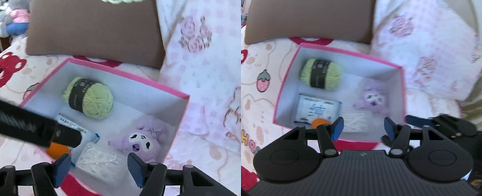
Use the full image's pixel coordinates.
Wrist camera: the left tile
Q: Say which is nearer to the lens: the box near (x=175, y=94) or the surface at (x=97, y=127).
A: box near (x=175, y=94)
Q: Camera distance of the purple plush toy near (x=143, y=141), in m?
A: 0.278
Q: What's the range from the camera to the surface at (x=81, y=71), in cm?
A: 36.4
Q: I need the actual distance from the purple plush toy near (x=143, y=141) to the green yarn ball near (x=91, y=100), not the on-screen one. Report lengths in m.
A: 0.131
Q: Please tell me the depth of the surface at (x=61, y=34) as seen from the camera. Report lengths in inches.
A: 19.0
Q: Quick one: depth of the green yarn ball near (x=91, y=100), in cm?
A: 32.4
